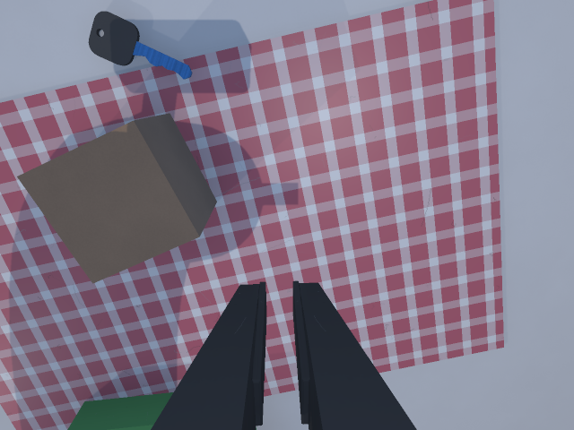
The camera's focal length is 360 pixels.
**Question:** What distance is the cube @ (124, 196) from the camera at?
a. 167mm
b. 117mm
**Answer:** a.

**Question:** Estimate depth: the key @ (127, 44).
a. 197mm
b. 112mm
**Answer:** a.

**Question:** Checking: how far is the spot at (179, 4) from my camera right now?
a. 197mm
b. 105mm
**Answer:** a.

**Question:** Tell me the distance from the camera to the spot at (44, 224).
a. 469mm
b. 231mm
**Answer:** b.

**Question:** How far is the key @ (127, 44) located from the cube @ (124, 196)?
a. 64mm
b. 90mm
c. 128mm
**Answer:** b.

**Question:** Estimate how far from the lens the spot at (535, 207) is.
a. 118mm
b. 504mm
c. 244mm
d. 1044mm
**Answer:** c.

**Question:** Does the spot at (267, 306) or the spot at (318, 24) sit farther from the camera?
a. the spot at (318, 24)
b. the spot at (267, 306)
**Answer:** b.

